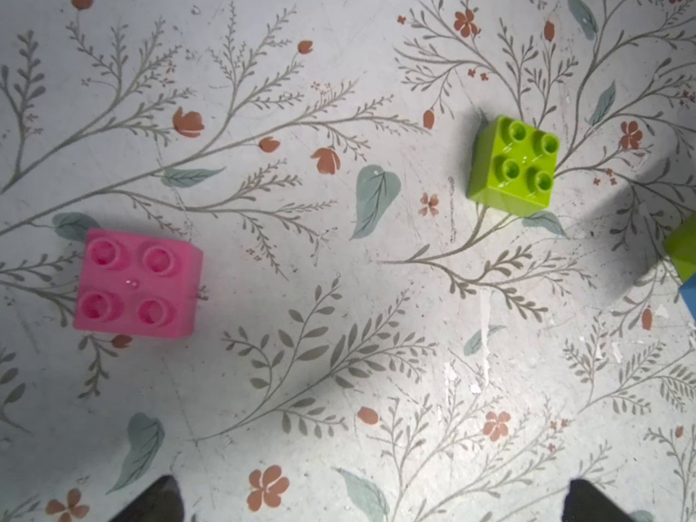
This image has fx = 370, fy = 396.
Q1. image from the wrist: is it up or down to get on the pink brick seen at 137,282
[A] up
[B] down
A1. A

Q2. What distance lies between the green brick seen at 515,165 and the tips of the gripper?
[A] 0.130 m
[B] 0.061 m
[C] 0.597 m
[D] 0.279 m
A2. A

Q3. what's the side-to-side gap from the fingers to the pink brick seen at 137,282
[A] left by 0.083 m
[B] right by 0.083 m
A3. A

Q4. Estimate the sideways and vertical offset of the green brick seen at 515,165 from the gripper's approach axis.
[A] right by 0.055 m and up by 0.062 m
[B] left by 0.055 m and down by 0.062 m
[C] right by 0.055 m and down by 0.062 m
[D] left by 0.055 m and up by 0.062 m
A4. A

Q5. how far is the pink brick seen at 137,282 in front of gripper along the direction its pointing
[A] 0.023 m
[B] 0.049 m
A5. B

